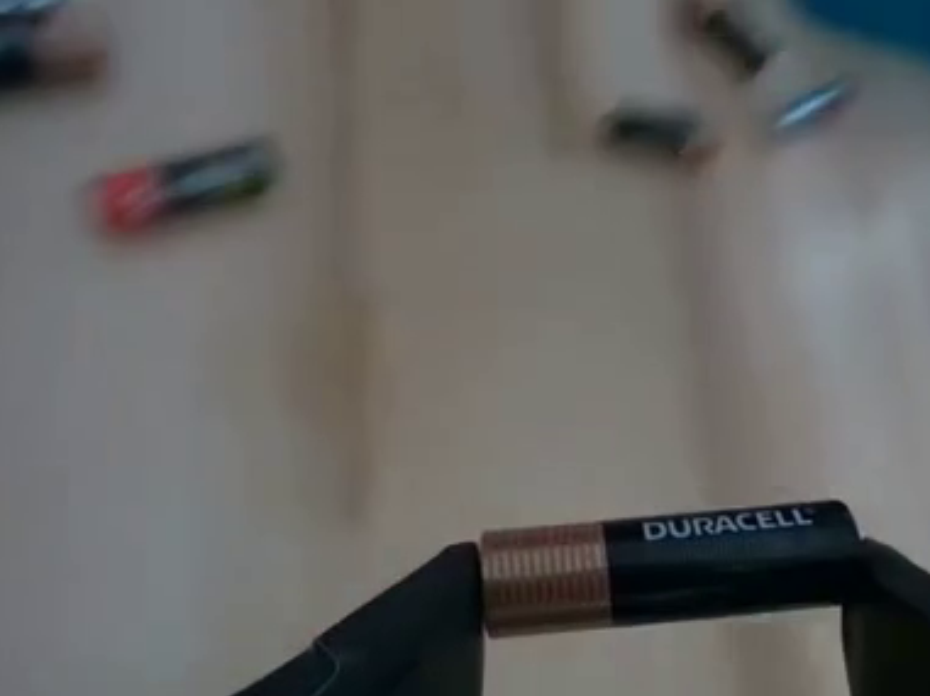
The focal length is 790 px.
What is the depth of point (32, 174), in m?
0.215
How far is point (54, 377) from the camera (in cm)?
20.0
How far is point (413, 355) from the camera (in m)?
0.243
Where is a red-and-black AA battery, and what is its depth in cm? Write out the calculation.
Location: (189, 184)
Edges: (99, 209), (276, 165)
Size in pixels = sqrt((276 - 99)**2 + (209 - 165)**2) = 182 px
True size ~ 4.9 cm
Depth = focal length * true size / size in pixels = 790 * 4.9 / 182 = 21.3 cm
